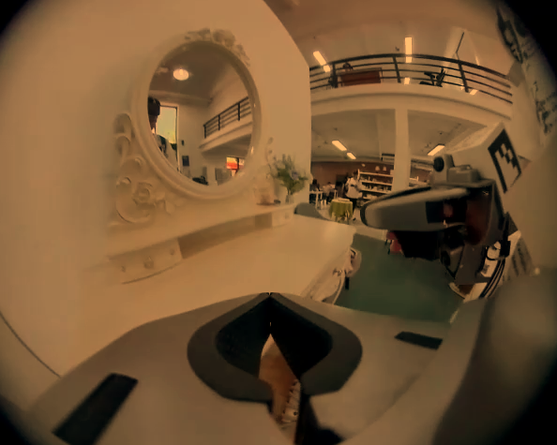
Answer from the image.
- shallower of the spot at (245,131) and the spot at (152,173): the spot at (152,173)
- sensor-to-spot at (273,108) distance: 26 inches
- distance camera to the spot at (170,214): 15 inches
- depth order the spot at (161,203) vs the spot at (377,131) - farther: the spot at (377,131)
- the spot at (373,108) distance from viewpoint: 78 inches
